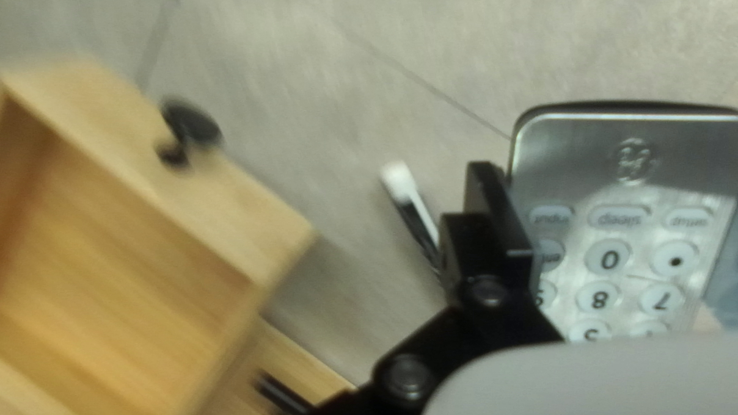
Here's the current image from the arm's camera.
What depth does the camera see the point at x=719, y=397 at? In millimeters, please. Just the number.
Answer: 78
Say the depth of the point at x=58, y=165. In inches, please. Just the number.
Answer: 15.0
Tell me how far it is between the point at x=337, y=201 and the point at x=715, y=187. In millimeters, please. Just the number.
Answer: 312
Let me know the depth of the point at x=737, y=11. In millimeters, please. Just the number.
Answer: 342
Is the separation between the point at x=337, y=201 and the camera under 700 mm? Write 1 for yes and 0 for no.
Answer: 1
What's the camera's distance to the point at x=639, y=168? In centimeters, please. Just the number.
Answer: 13.9
